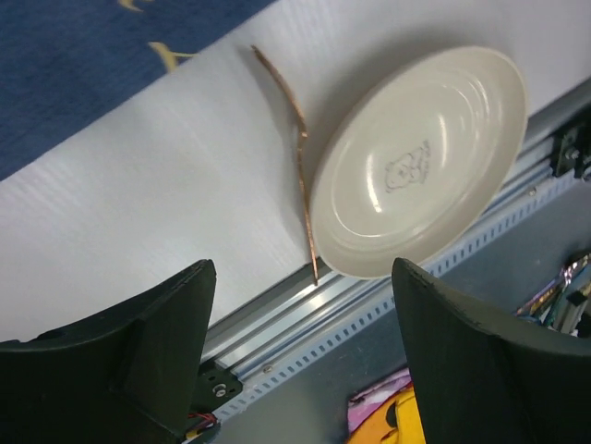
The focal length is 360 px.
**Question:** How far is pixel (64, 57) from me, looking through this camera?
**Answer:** About 0.155 m

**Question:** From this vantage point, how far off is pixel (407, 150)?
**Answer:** About 0.281 m

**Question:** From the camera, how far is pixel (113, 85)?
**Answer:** About 0.168 m

